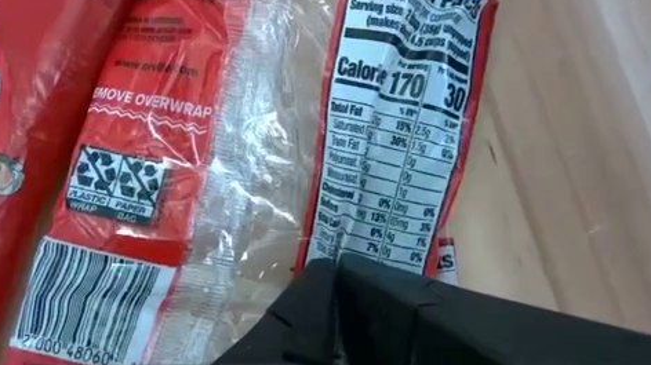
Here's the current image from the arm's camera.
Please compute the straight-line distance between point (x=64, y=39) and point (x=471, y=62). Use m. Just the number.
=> 0.098
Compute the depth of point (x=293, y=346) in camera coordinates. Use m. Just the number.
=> 0.064
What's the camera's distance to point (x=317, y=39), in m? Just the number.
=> 0.105
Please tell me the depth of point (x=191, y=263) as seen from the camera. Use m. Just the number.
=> 0.102
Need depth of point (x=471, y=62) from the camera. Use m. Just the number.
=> 0.103
